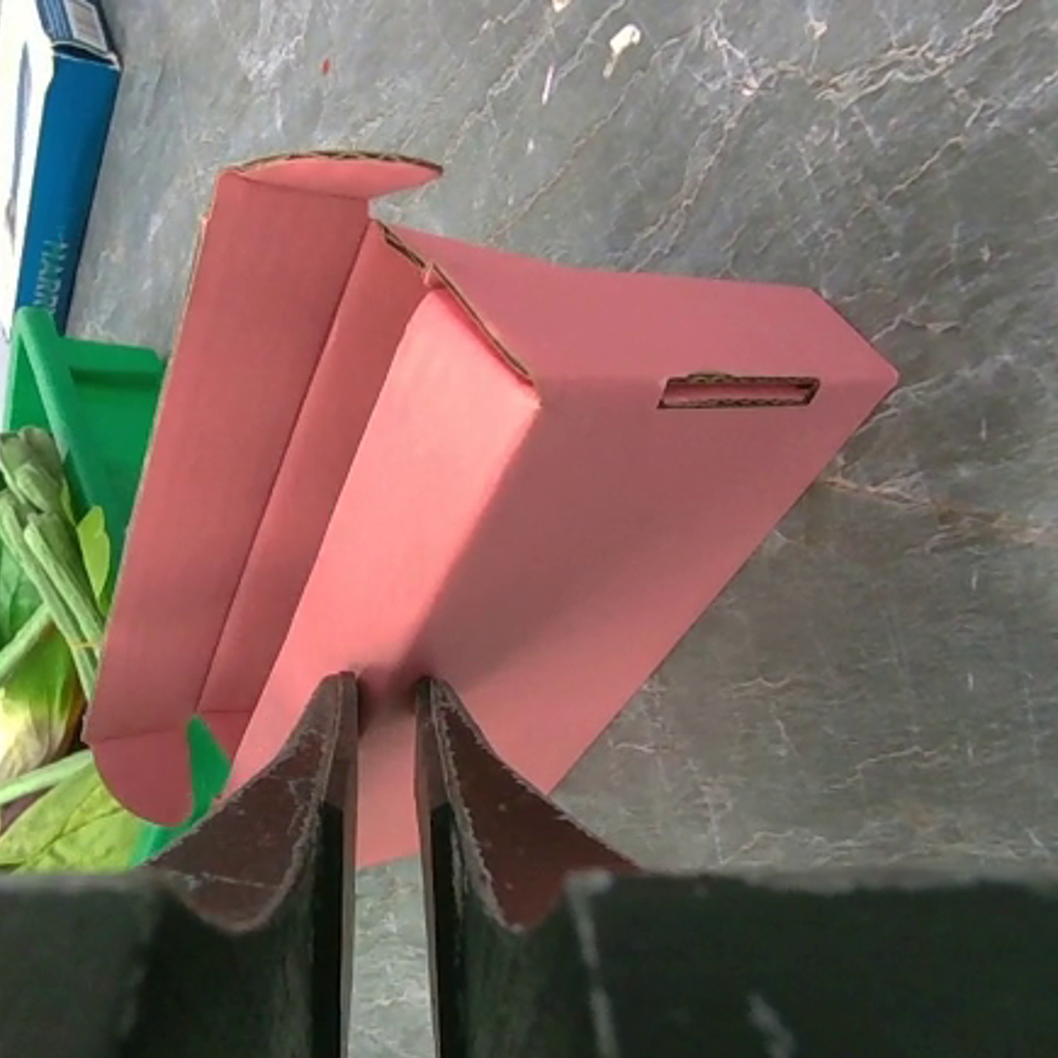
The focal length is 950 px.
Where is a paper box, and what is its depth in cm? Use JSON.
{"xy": [480, 468], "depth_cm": 11.6}
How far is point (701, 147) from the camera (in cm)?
18.0
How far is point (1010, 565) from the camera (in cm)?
14.0
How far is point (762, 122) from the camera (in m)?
0.168
